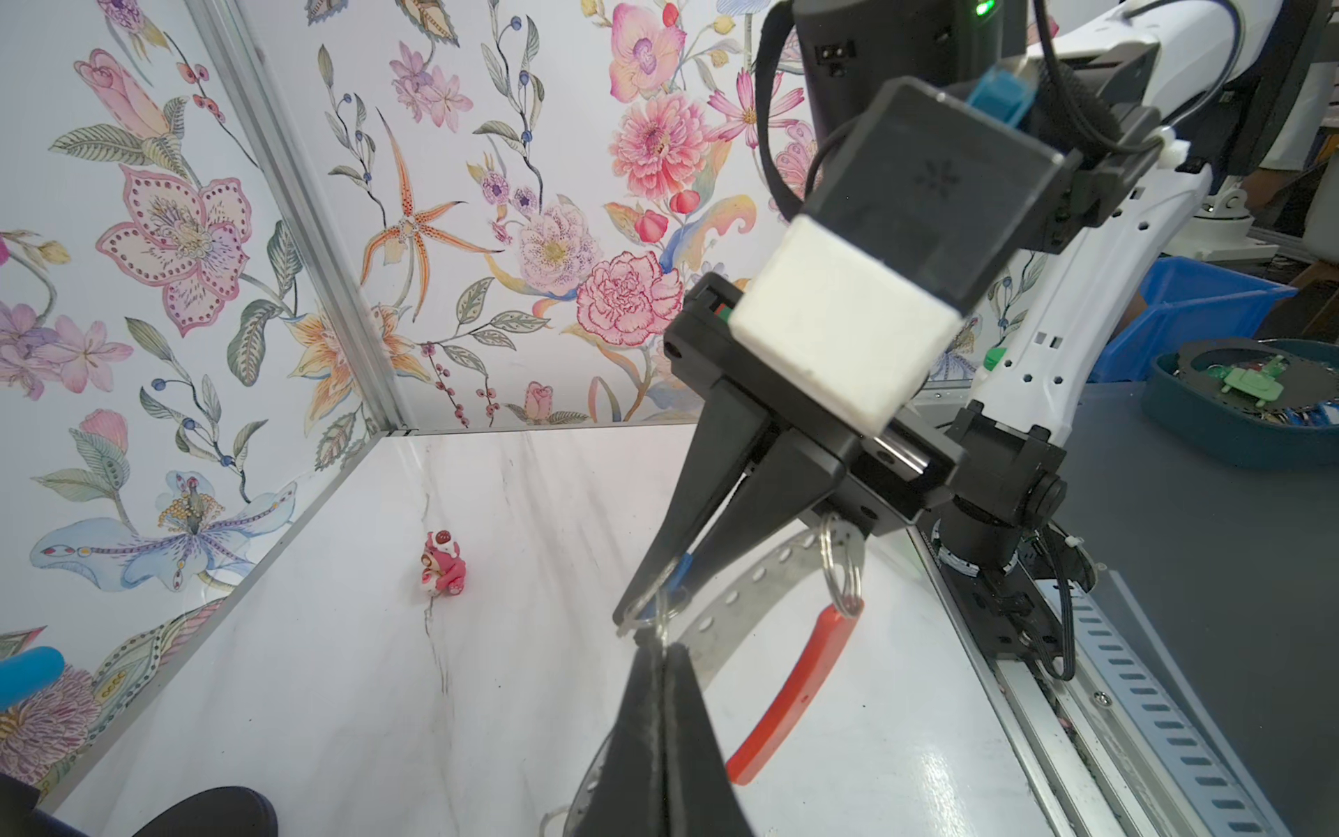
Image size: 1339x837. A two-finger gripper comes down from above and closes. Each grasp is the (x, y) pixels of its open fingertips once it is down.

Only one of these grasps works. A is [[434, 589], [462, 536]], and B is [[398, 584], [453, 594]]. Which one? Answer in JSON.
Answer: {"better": "A", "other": "misses"}

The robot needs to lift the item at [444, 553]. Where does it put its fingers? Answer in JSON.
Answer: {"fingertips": [[417, 557], [471, 563]]}

